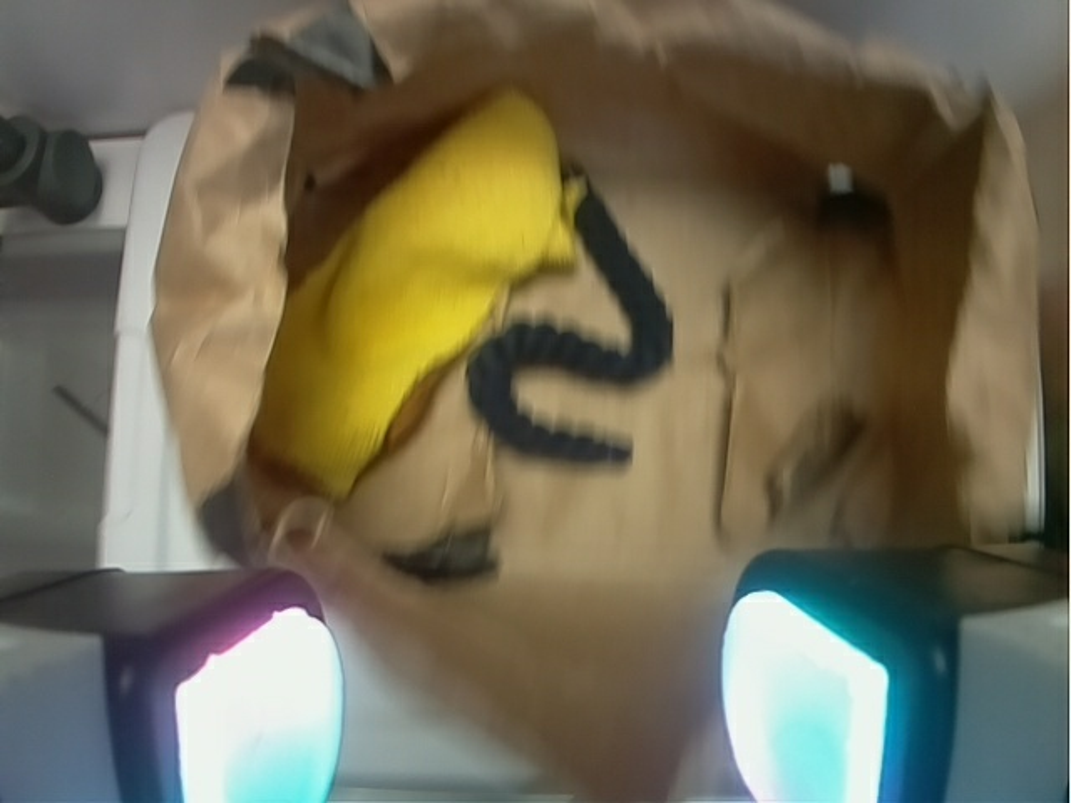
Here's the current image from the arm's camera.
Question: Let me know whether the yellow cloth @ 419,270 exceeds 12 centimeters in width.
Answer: No.

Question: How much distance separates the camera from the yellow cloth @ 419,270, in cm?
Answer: It's about 22.8 centimeters away.

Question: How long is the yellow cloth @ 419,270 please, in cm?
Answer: Around 17.6 centimeters, longest side.

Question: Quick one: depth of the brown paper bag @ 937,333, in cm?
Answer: Maybe 15.8 centimeters.

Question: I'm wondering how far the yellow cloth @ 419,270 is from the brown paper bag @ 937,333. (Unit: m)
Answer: It comes to 0.184 meters.

